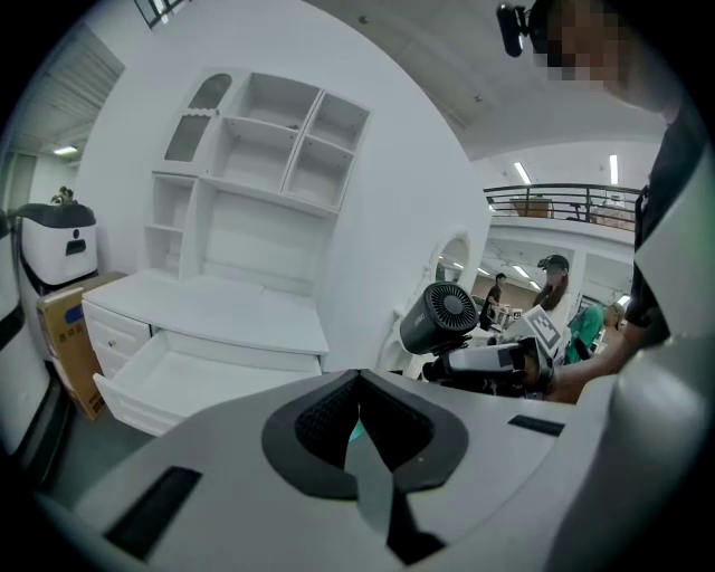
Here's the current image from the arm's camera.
The distance from the camera to the dryer at column 439, row 317 is 6.9 inches.
The distance between the lens and the spot at pixel column 312, row 244 is 39.4 inches.
The actual distance between the dryer at column 439, row 317 and the spot at pixel column 417, row 361 is close to 41.6 inches.
Measured in 3D, the distance from the spot at pixel column 387, row 277 to the spot at pixel column 447, row 153 is 49.7 inches.
Relative to the camera, the spot at pixel column 447, row 153 sits at a depth of 45.9 inches.
The distance between the lens and the spot at pixel column 466, row 269 is 62.5 inches.
From the viewpoint of this photo, the spot at pixel column 371, row 207 is 42.3 inches away.
In this photo, of the spot at pixel column 387, row 277 and the spot at pixel column 417, row 361, the one closer to the camera is the spot at pixel column 417, row 361.
